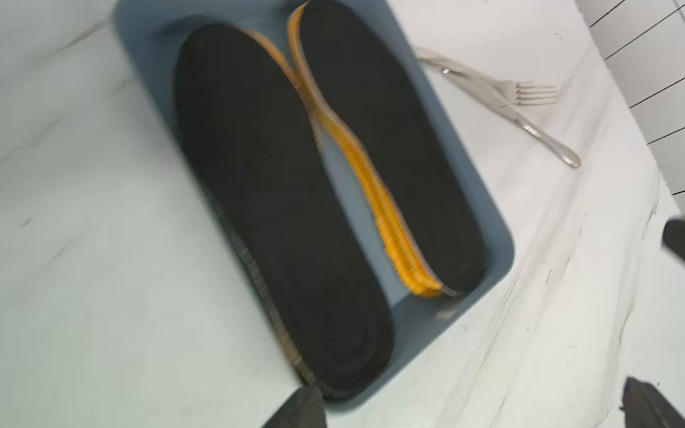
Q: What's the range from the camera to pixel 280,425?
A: 89 millimetres.
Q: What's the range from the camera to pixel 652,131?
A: 522 millimetres.
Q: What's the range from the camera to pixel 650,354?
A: 401 millimetres.
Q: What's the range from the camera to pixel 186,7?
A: 298 millimetres.
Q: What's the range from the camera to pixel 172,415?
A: 276 millimetres.
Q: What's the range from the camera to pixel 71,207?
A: 283 millimetres.
